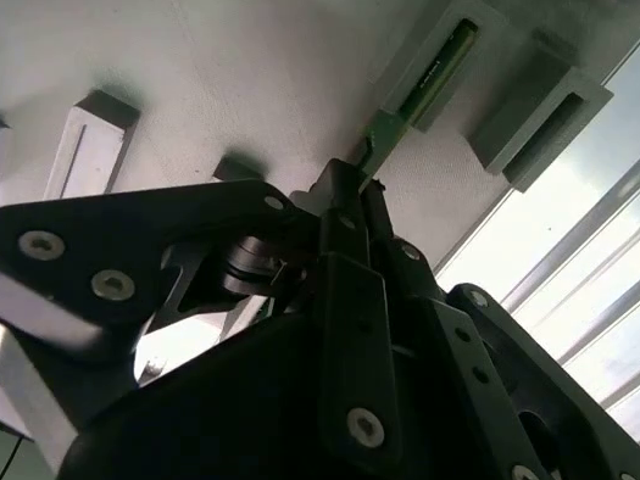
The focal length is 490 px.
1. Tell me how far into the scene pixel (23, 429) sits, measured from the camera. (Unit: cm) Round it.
8 cm
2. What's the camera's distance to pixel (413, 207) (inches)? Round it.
7 in
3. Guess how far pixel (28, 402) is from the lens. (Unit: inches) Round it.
3 in
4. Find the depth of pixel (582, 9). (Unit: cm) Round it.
14 cm
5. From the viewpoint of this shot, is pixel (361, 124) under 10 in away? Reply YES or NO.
YES
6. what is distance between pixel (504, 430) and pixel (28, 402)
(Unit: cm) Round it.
7 cm
